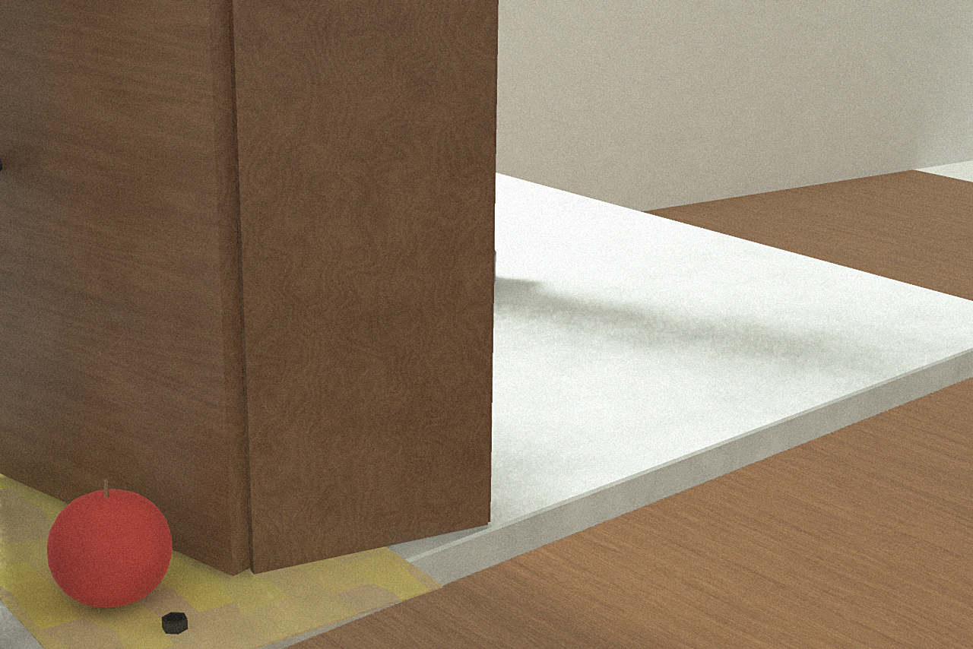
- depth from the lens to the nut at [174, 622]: 88 cm.
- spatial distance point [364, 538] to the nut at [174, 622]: 14 cm.
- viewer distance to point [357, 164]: 91 cm.
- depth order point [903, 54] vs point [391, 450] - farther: Point [903, 54].
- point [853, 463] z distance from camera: 325 cm.
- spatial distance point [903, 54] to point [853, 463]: 280 cm.
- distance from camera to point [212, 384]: 91 cm.
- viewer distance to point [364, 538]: 98 cm.
